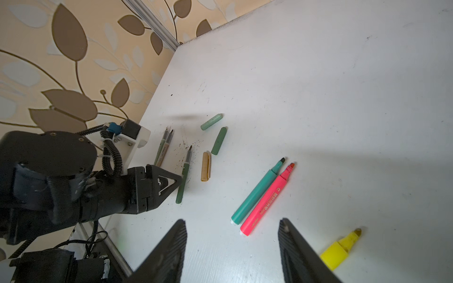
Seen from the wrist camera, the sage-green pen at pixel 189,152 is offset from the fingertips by 9.9 centimeters left.
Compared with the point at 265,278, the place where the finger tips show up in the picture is higher.
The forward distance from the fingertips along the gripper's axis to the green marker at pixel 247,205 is 11.3 centimeters.
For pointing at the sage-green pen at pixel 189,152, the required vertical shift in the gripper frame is down.
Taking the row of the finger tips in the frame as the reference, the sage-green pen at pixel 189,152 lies above it.
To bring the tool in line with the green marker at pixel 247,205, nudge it right.
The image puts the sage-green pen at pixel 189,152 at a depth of 37.7 centimeters.
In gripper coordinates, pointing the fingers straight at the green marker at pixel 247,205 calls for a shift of 2.6 centimeters right and 10.7 centimeters down.
